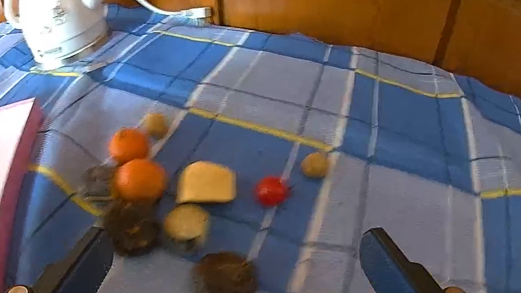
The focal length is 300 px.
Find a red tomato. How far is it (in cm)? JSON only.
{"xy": [270, 190], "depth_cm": 25.1}
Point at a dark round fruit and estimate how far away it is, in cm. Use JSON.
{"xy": [223, 277], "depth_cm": 19.3}
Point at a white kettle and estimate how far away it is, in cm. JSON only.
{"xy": [62, 13], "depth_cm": 39.3}
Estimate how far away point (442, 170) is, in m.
0.273
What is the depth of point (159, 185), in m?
0.248
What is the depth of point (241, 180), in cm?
27.9
